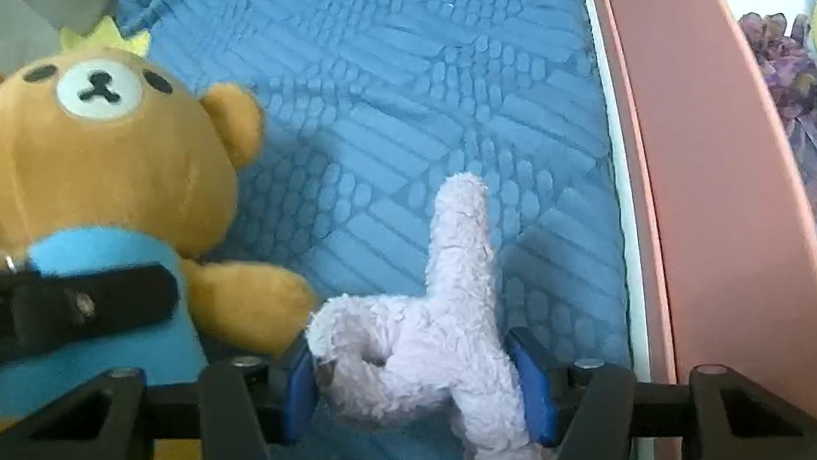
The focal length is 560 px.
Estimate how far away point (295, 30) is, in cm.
32.8
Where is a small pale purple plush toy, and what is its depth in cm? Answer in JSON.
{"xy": [442, 305], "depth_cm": 13.6}
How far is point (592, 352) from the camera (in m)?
0.208
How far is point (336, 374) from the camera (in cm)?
12.3
